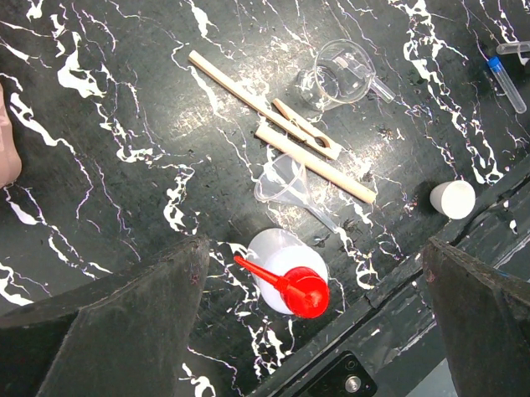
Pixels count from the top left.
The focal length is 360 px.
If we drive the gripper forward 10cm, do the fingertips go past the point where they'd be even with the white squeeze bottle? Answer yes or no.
Yes
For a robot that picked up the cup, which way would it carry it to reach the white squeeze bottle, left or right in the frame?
left
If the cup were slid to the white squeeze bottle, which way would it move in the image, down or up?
down
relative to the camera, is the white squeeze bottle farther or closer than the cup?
closer
